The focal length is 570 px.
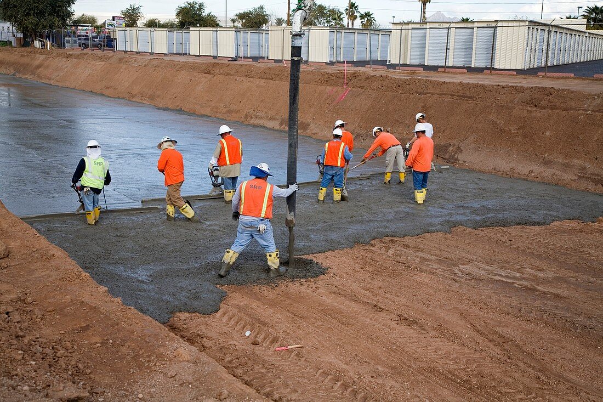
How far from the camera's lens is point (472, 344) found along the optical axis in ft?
23.1

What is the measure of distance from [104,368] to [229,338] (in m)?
1.72

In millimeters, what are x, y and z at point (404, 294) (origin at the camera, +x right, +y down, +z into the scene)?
(1517, 1375, 8461)

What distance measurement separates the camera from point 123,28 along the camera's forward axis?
6544cm

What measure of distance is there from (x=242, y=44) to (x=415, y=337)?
43951 millimetres

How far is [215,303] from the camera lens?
788cm

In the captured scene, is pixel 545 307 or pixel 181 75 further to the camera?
pixel 181 75

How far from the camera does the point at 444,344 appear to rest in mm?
7016

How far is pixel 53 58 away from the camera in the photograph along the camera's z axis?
2021 inches

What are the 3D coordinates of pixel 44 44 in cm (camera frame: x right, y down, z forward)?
(-2968, -1808, 6612)

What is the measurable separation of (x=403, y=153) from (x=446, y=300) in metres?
9.77

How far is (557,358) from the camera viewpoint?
6.81 meters

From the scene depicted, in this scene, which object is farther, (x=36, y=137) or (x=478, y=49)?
(x=478, y=49)

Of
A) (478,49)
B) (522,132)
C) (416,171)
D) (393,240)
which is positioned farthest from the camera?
(478,49)

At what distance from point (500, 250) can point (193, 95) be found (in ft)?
85.7

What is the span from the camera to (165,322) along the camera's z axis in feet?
23.7

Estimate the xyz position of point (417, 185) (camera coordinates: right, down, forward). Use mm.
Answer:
(2811, -384, 13836)

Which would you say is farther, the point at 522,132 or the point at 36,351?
the point at 522,132

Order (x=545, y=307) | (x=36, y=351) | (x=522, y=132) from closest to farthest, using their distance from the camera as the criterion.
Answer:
(x=36, y=351) → (x=545, y=307) → (x=522, y=132)

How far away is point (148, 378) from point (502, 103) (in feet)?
60.1

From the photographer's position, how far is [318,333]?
7.10 meters

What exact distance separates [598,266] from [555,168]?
8330 mm

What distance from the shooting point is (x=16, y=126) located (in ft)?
79.4
